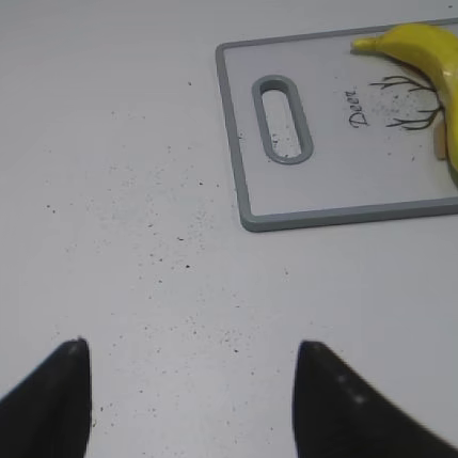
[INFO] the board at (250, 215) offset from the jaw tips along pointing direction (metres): 0.28
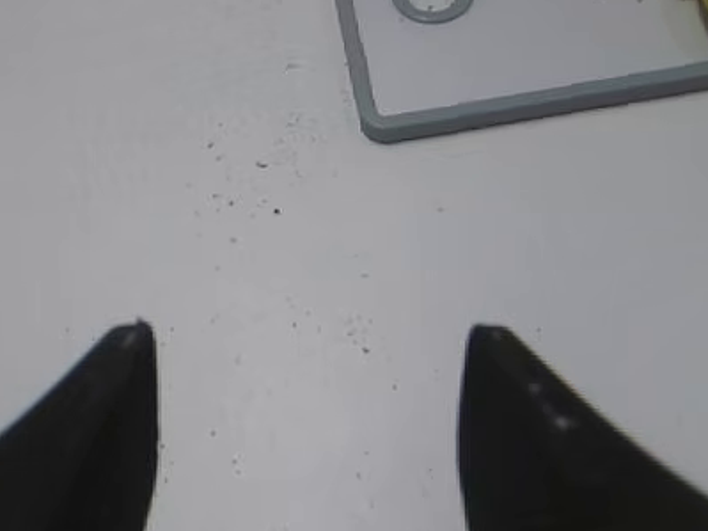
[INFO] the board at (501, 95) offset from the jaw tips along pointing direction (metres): 0.28
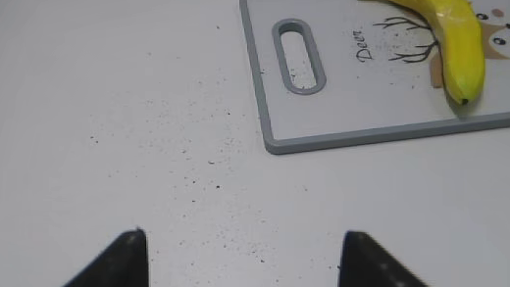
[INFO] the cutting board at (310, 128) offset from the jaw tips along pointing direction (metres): 0.30
